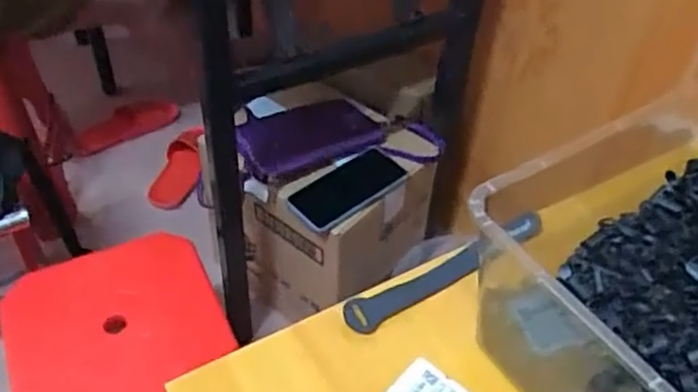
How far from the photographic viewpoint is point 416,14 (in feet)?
3.06

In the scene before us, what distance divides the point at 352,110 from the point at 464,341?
1.849 ft

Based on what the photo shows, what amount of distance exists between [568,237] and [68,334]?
57.4cm

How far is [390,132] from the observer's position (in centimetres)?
103.0

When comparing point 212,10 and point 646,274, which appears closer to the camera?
point 646,274

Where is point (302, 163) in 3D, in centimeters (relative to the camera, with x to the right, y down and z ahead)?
(-6.9, -4.8, 97.9)

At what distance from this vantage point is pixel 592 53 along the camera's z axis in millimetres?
1035

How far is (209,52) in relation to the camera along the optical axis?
55.03 inches

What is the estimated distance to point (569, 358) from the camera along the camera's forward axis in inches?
19.72

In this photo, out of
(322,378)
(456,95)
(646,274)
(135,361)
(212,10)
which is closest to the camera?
(322,378)

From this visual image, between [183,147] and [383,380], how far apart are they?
103.0cm

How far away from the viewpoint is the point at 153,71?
146.1 centimetres

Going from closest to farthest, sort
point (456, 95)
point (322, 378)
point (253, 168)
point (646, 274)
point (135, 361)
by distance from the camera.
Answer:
point (322, 378)
point (646, 274)
point (135, 361)
point (253, 168)
point (456, 95)

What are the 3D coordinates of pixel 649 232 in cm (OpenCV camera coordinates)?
(24.3, 2.9, 56.5)

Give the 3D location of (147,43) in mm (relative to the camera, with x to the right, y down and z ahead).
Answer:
(-428, -322, 1391)

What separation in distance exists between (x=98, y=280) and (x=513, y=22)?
0.68 m

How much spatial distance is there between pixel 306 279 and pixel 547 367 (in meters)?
0.58

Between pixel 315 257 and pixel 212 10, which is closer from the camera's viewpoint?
pixel 315 257

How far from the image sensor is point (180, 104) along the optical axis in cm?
154.5

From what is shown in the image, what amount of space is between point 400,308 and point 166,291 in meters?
0.39

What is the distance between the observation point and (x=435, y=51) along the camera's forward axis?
102.1 centimetres

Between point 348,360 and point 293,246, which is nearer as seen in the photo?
point 348,360

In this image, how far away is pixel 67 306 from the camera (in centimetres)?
80.3
